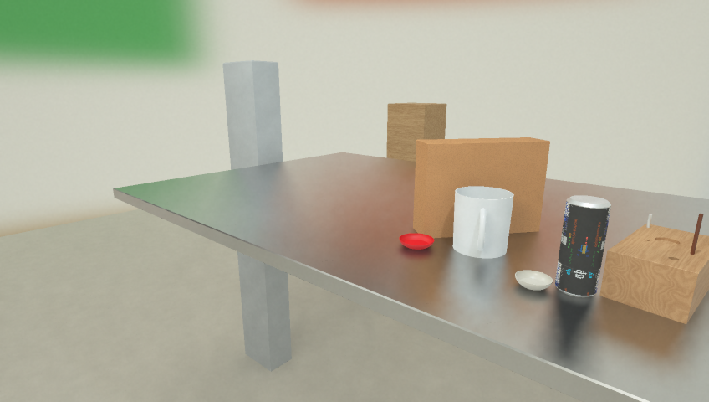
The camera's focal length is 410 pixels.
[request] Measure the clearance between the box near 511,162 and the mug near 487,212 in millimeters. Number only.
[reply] 14
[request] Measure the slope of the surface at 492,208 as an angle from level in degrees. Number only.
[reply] 89
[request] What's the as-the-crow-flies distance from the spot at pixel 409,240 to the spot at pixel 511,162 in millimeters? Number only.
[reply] 245
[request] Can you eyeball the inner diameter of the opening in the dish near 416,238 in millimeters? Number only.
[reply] 62
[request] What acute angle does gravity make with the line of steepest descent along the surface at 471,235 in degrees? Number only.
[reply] 2
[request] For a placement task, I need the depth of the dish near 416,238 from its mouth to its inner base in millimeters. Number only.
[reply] 10
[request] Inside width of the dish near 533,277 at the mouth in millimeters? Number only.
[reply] 48
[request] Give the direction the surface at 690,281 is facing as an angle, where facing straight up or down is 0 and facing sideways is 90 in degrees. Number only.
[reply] 90
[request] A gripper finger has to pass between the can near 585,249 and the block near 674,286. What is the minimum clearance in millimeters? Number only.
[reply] 4
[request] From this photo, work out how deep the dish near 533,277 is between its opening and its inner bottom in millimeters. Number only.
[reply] 10
